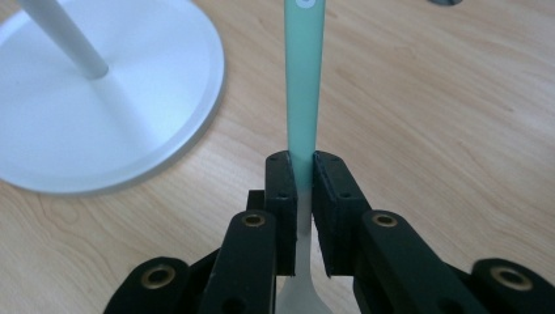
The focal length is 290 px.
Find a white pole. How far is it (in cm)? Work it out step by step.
Location: (58, 34)
Opposite edges: (56, 42), (75, 24)
Apparent size = √((75 − 56)² + (42 − 24)²) = 26 px
Physical size ≈ 1.8 cm
Depth = focal length × physical size / apparent size = 290 × 1.8 / 26 = 20.1 cm
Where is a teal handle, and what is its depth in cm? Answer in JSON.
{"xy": [301, 107], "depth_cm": 8.9}
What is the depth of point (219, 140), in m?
0.222
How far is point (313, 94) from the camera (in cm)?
8.7
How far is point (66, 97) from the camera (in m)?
0.223
